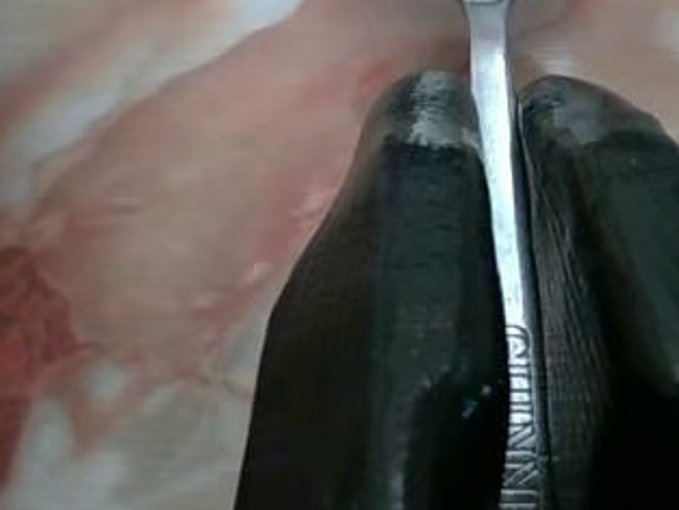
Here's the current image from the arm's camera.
camera depth of pixel (584, 57)	0.117 m
pixel (72, 326) vs pixel (176, 72) farther	pixel (176, 72)
pixel (7, 196) depth from viewpoint	0.115 m
pixel (289, 94) depth estimate	0.109 m
